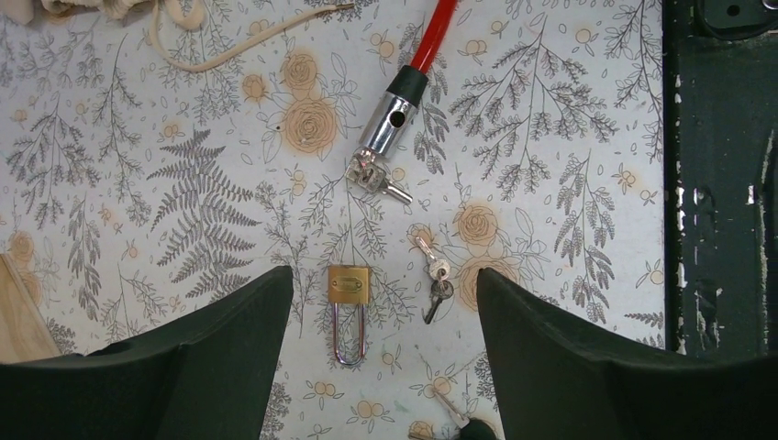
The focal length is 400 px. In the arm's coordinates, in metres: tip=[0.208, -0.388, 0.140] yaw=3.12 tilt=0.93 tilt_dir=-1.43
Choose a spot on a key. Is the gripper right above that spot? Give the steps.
Key: at (439, 265)
Going straight down, the gripper lands at: (427, 258)
Gap right in the image ≈ 0.008 m
Gap up in the image ≈ -0.005 m
Image right, in the arm's axes = (cos(yaw), sin(yaw)) = (cos(3.12), sin(3.12)) = (-1.000, 0.022)
Image up, in the arm's axes = (-sin(yaw), cos(yaw)) = (-0.022, -1.000)
Move = gap right × image right + gap up × image up = 0.008 × (-1.000, 0.022) + (-0.005) × (-0.022, -1.000) = (-0.008, 0.005) m
Goal = tip + move = (0.208, -0.388) + (-0.008, 0.005) = (0.200, -0.383) m
Length of the move = √((-0.008)² + 0.005²) = 0.009 m
Lined up (within 0.02 m)? 0.009 < 0.02, so yes
